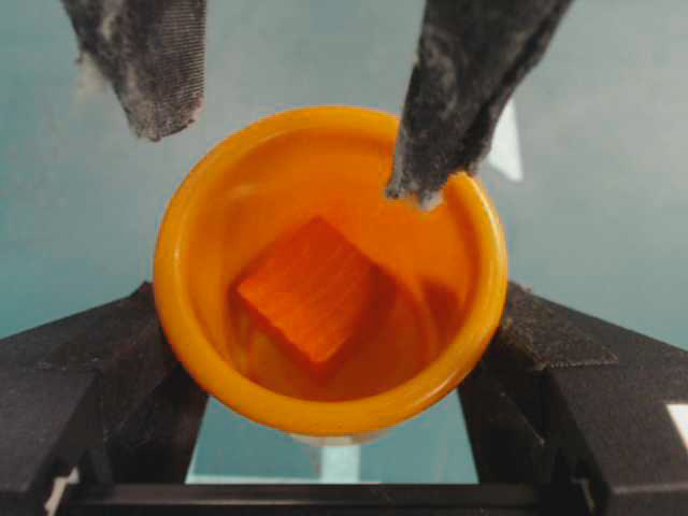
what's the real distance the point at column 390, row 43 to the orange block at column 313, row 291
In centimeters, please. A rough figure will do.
18 cm
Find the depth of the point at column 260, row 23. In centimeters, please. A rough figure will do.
29 cm
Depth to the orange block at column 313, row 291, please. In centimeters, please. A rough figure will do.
13 cm
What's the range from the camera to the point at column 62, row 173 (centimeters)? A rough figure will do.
26 cm
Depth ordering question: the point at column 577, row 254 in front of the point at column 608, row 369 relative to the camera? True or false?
false
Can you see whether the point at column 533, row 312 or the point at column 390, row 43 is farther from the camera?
the point at column 390, row 43
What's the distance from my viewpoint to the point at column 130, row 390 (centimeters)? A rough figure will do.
10 cm
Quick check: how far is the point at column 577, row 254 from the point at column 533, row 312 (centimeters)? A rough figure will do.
15 cm
